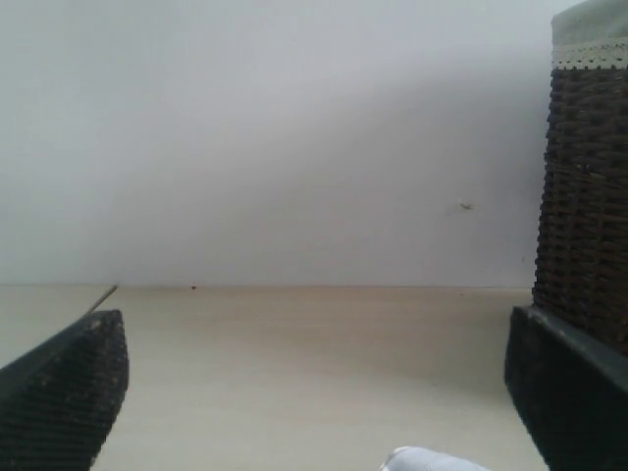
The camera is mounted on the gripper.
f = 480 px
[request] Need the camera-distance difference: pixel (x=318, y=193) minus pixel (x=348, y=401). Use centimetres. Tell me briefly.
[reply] by 20.7 cm
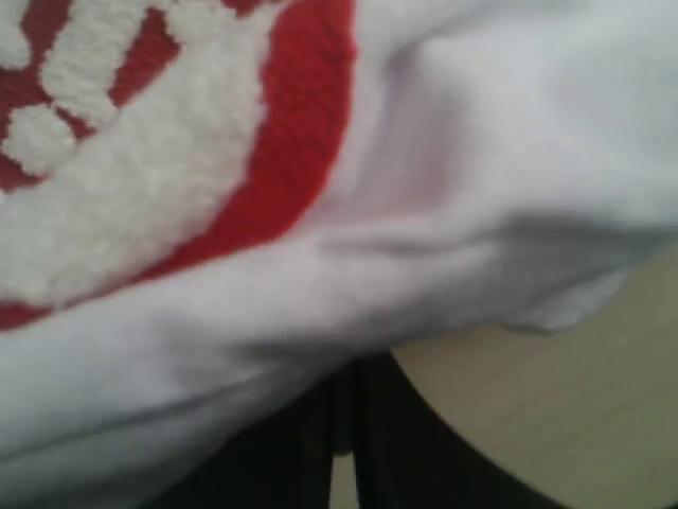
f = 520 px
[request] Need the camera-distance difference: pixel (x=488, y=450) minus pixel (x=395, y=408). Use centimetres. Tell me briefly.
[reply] by 6.3 cm
